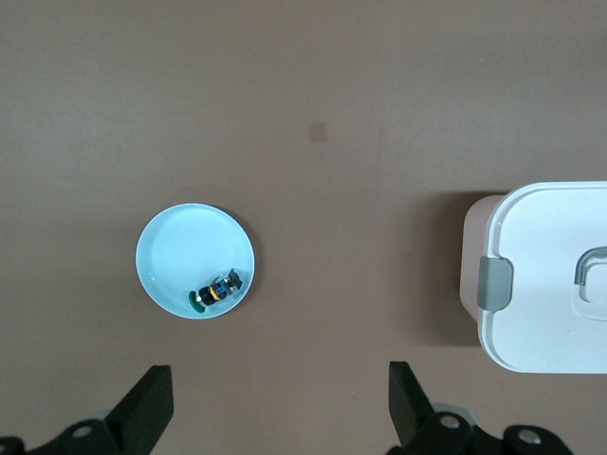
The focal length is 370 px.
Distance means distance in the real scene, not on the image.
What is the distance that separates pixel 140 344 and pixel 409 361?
1.465 ft

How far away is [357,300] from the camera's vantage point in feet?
1.945

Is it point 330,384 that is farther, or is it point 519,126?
point 330,384

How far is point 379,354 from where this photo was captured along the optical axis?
23.94 inches

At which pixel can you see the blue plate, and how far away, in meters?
[175, 251], 0.575 meters

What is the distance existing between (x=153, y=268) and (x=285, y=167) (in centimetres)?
26.1

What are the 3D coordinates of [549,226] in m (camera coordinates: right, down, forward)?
(0.283, -0.006, 0.425)

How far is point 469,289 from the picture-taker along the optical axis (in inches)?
20.25

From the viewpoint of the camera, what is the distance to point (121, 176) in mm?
563

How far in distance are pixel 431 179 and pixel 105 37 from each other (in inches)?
20.68

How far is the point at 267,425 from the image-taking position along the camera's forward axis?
2.067 feet

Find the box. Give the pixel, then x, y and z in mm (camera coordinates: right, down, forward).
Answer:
(559, 284), at (303, 64, 437)

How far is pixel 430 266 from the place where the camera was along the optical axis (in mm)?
584

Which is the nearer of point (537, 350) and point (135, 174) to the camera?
point (537, 350)

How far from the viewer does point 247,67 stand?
0.537m

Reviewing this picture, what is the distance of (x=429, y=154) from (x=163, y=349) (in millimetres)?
528

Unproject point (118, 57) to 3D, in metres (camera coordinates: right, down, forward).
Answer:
(-0.277, -0.256, 0.535)

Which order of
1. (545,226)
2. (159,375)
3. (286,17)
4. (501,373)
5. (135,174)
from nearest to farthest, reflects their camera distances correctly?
(159,375) → (545,226) → (286,17) → (135,174) → (501,373)

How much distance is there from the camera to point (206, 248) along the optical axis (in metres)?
0.574
